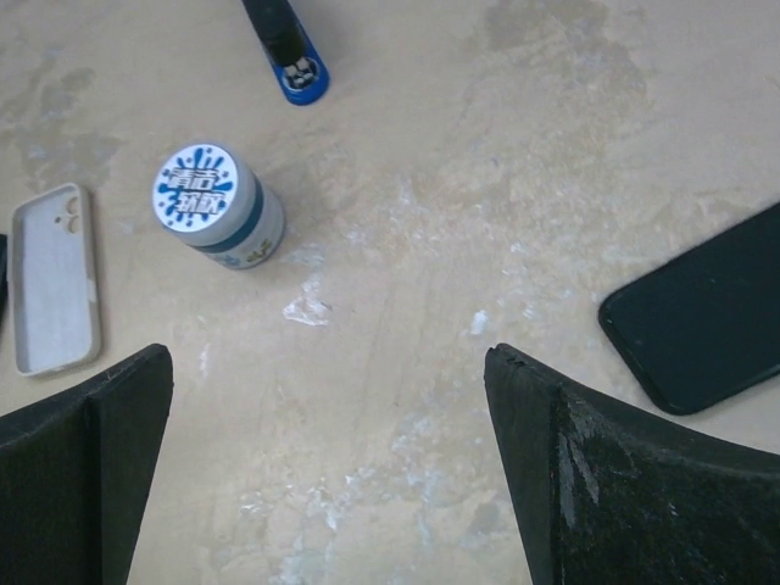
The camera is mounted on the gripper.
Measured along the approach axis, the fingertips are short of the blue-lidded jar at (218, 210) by 15.5 cm.
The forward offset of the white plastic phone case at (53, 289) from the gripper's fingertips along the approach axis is 18.9 cm.
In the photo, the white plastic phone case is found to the left of the gripper.
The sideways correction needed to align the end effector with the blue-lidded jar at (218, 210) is 6.6 cm to the left.
